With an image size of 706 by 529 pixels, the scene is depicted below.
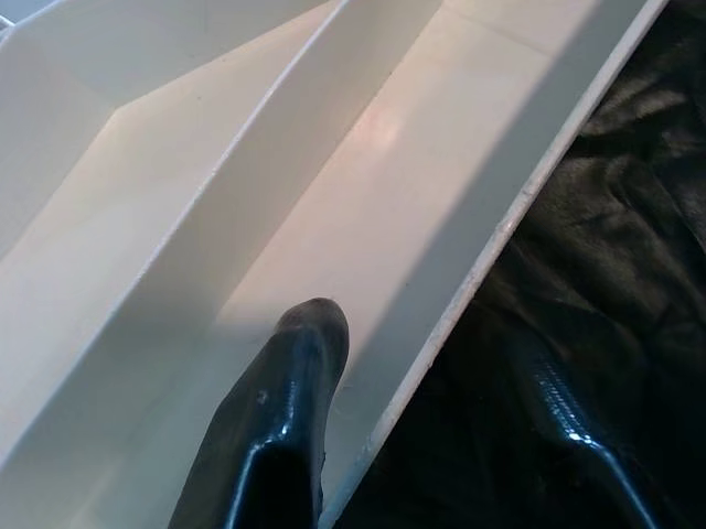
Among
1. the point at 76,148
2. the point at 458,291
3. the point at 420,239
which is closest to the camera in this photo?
the point at 458,291

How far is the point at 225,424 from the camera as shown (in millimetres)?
63

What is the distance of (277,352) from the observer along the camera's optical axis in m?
0.074

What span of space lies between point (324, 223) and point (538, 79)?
83mm

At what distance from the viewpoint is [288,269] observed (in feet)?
0.455

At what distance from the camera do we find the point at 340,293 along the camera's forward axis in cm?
13.0

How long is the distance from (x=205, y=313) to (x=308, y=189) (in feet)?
0.168

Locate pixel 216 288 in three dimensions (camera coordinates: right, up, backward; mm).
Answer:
(-44, -7, -139)

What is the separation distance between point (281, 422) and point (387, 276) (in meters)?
0.071

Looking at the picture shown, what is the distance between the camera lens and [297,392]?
6.6 cm

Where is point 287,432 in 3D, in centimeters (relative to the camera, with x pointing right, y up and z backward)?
(-1.0, -2.3, -6.1)

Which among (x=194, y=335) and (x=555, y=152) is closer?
(x=555, y=152)

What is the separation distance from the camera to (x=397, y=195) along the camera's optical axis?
146mm

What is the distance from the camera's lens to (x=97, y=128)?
0.253 m

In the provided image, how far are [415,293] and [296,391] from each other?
6.1 cm

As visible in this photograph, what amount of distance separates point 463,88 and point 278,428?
137 millimetres

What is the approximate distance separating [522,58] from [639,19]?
0.191 ft

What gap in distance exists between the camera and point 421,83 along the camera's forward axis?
0.542 feet

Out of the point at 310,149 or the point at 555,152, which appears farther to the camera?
the point at 310,149

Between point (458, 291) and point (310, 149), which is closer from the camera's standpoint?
point (458, 291)

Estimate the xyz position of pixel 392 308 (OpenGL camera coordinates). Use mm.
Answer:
(9, -12, -122)

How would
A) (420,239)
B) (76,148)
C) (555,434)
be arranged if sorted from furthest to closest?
1. (76,148)
2. (420,239)
3. (555,434)

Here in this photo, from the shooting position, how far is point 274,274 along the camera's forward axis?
14.0 centimetres
